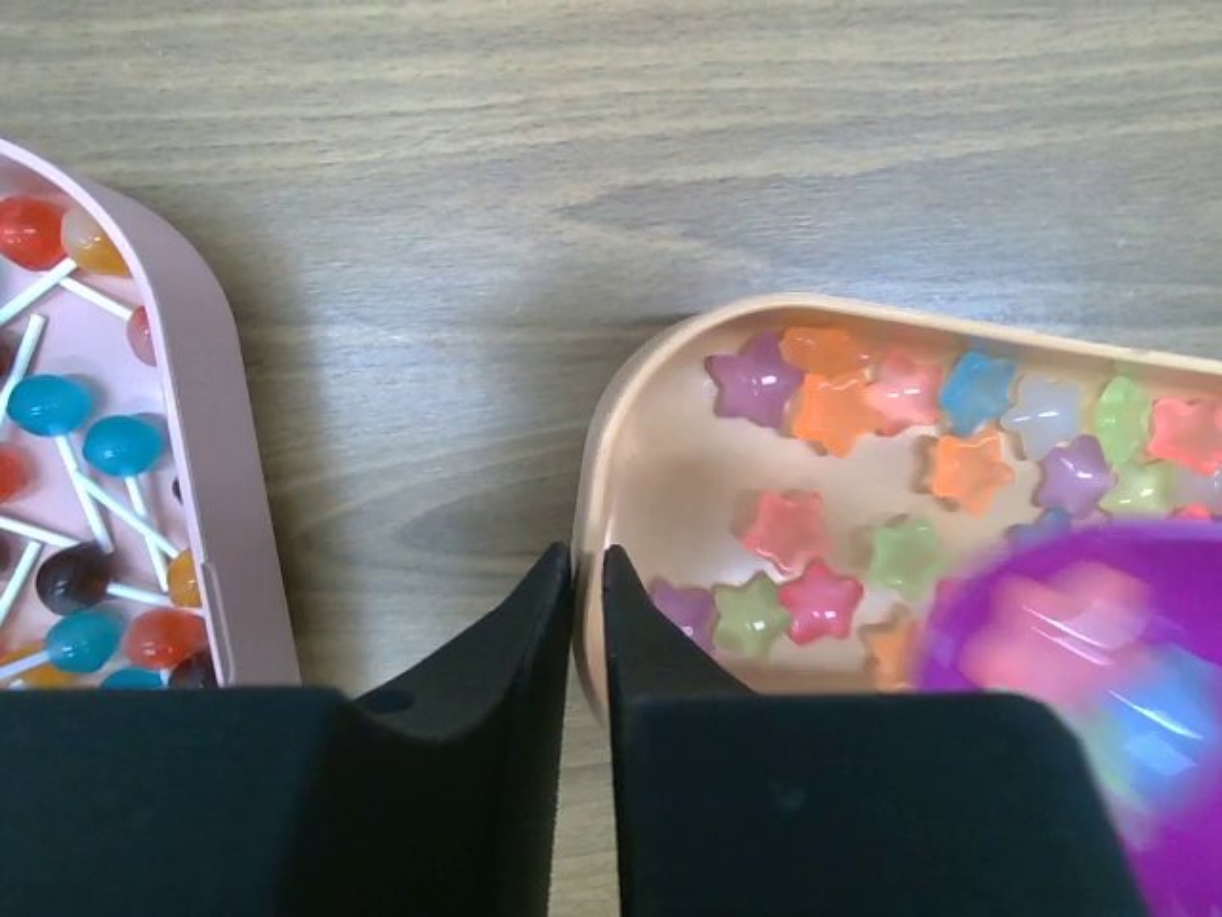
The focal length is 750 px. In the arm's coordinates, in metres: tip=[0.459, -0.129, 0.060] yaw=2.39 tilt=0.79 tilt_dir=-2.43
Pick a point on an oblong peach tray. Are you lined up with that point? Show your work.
Oblong peach tray: pixel (669, 469)
Spot straight below the gripper: (574, 526)
Offset right in the picture ≈ 0.023 m
Offset up in the picture ≈ 0.015 m
Picture right, in the arm's axes = (cos(yaw), sin(yaw)) = (cos(2.39), sin(2.39)) = (-0.731, 0.683)
Picture up, in the arm's axes = (-sin(yaw), cos(yaw)) = (-0.683, -0.731)
Move = offset right * picture right + offset up * picture up = 0.023 * (-0.731, 0.683) + 0.015 * (-0.683, -0.731) = (-0.027, 0.005) m
New position = tip + move = (0.459, -0.129) + (-0.027, 0.005) = (0.432, -0.124) m
Length of the move = sqrt((-0.027)^2 + 0.005^2) = 0.027 m
Lined up (within 0.02 m)? 0.027 >= 0.02, so no
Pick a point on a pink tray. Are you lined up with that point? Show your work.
Pink tray: pixel (193, 386)
Spot straight below the gripper: (574, 526)
Offset right in the picture ≈ -0.074 m
Offset up in the picture ≈ 0.035 m
Picture right, in the arm's axes = (cos(yaw), sin(yaw)) = (cos(2.39), sin(2.39)) = (-0.731, 0.683)
Picture up, in the arm's axes = (-sin(yaw), cos(yaw)) = (-0.683, -0.731)
Move = offset right * picture right + offset up * picture up = -0.074 * (-0.731, 0.683) + 0.035 * (-0.683, -0.731) = (0.030, -0.076) m
New position = tip + move = (0.459, -0.129) + (0.030, -0.076) = (0.489, -0.205) m
Length of the move = sqrt(0.030^2 + (-0.076)^2) = 0.082 m
Lined up (within 0.02 m)? 0.082 >= 0.02, so no
